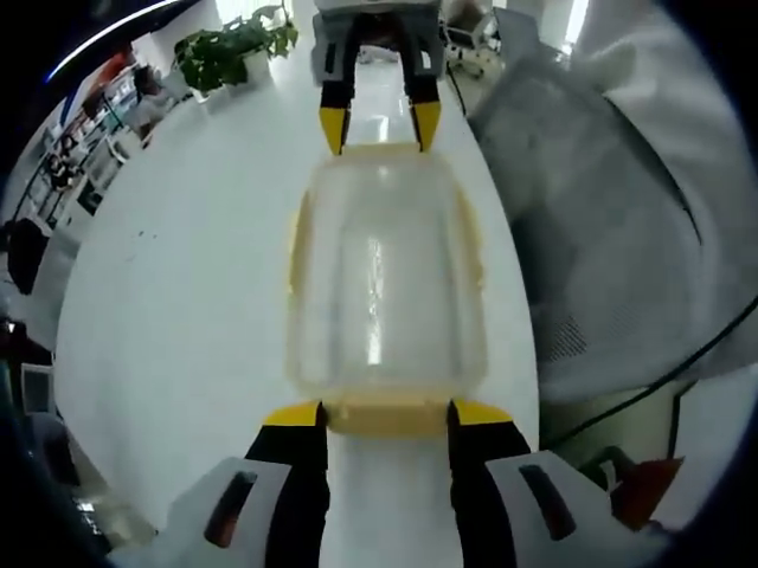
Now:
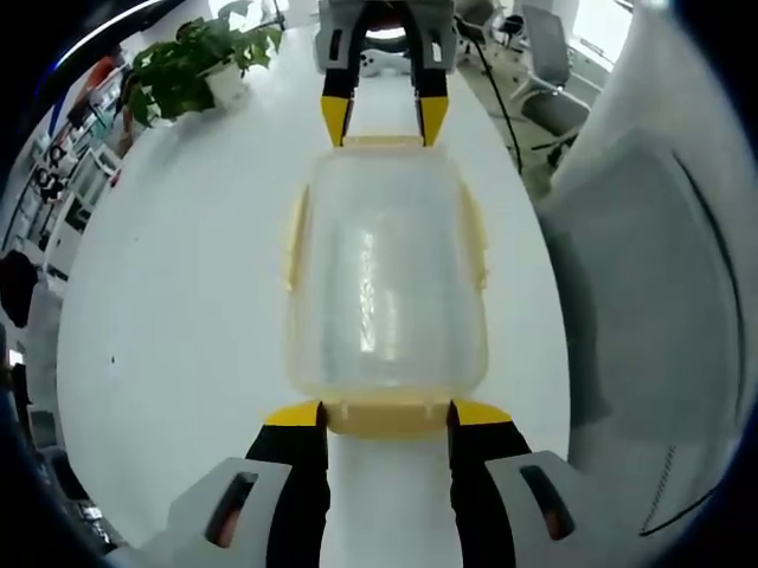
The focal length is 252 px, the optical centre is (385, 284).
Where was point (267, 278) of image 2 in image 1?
[289, 150]
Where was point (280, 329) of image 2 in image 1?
[294, 168]
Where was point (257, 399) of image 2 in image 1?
[268, 204]
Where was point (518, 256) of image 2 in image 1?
[449, 135]
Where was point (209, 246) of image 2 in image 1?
[248, 146]
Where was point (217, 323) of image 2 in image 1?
[249, 175]
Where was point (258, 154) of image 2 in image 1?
[285, 105]
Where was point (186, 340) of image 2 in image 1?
[221, 191]
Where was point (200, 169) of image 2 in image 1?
[239, 117]
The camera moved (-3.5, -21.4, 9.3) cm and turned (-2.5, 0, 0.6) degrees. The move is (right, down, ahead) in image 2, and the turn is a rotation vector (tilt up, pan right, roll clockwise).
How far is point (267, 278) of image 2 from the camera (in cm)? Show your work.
Same point in image 1: (289, 150)
Lens distortion: too large to triangulate
Depth by eye ~ 22.6 cm
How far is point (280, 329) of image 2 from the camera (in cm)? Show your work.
Same point in image 1: (294, 168)
Lens distortion: too large to triangulate
Depth by eye ~ 20.7 cm
